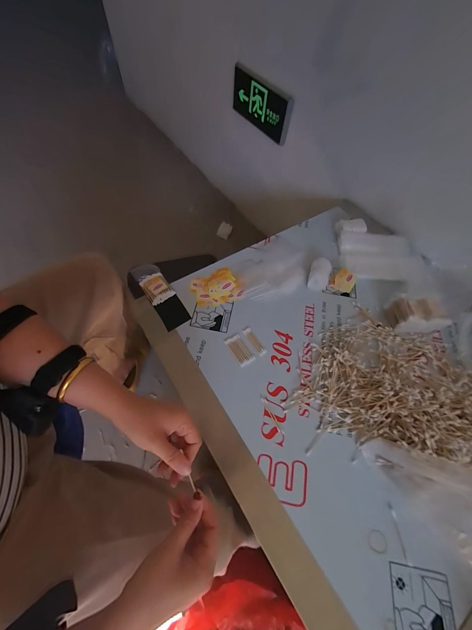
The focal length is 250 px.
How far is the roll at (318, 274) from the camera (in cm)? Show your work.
Edge pixels: (324, 257), (315, 291)
Real size ≈ 9.2 cm
Apparent size = sqrt((324 - 315)^2 + (291 - 257)^2) = 35 px
Distance from the camera = focal length * real size / apparent size = 250 * 9.2 / 35 = 65.7 cm
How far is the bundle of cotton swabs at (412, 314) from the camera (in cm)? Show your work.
Edge pixels: (383, 315), (450, 320)
Real size ≈ 15.9 cm
Apparent size = sqrt((450 - 383)^2 + (320 - 315)^2) = 67 px
Distance from the camera = focal length * real size / apparent size = 250 * 15.9 / 67 = 59.3 cm
